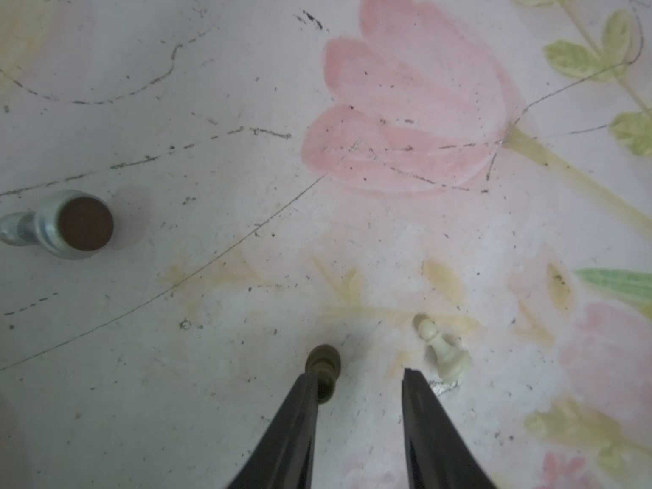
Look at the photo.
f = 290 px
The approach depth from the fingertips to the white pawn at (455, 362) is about 2.7 cm.
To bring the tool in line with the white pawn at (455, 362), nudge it right.
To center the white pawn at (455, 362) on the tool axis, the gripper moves 4.3 cm to the right and 2.1 cm down.
